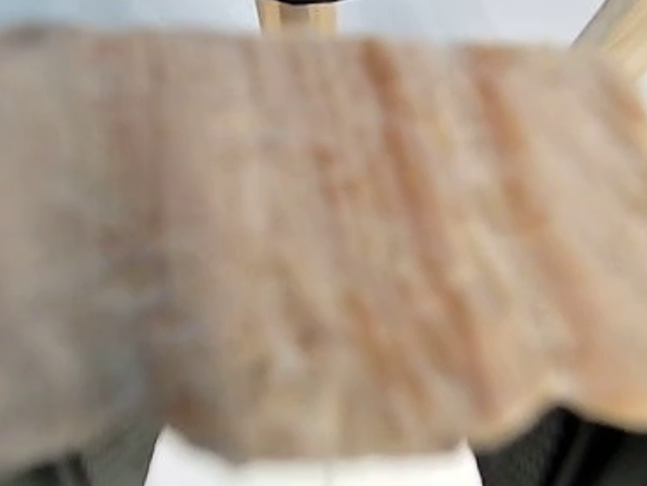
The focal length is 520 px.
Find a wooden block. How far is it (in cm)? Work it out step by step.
Pixel: (467, 297)
Endpoints: (274, 36), (290, 458)
Apparent span = sqrt((290 - 274)**2 + (458 - 36)**2) = 422 px
Physical span ~ 5.4 cm
Distance from the camera = focal length * physical span / apparent span = 520 * 5.4 / 422 = 6.7 cm
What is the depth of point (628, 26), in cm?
20.6
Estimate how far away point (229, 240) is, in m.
0.064
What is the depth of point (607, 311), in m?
0.060
